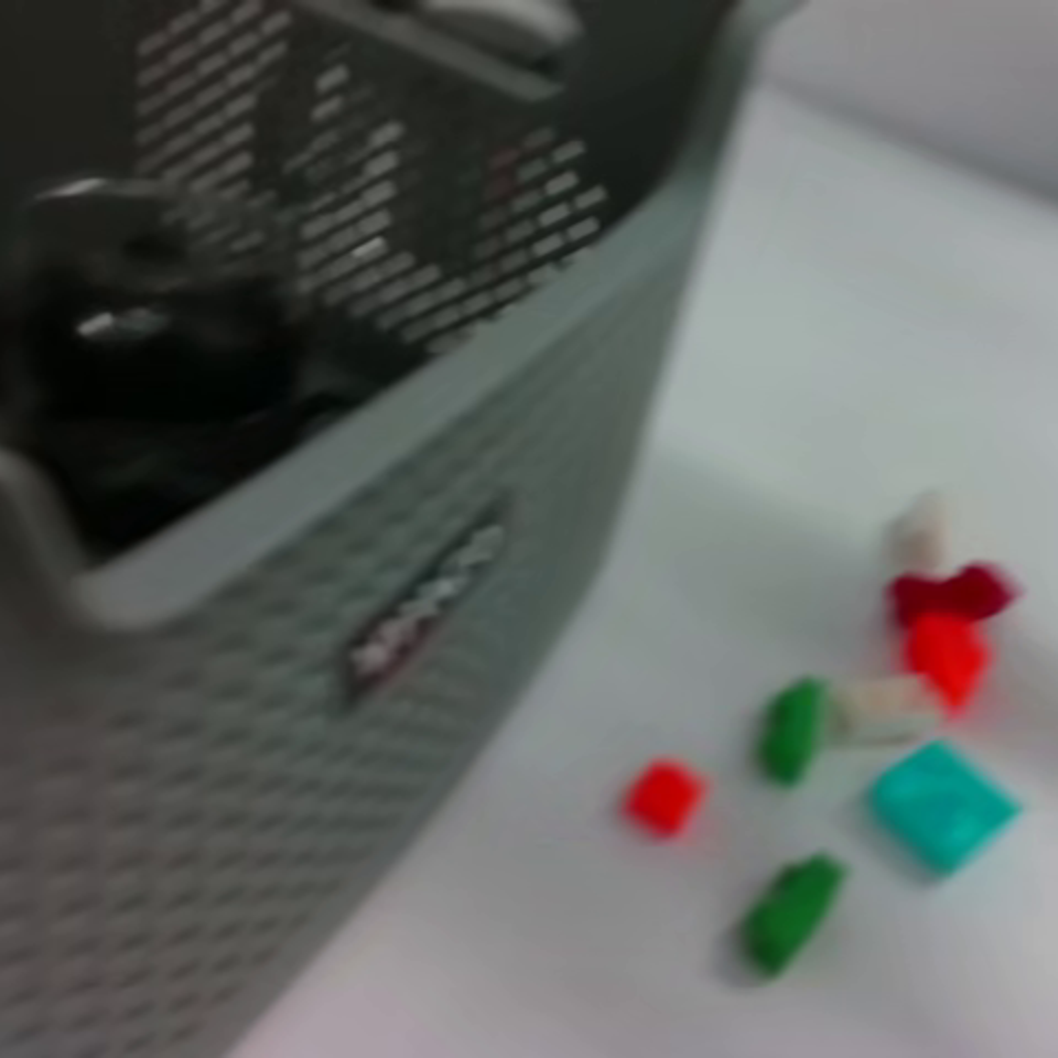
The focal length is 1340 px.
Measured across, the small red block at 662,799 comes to 1.8 centimeters.
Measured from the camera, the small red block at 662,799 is 36.2 centimeters away.
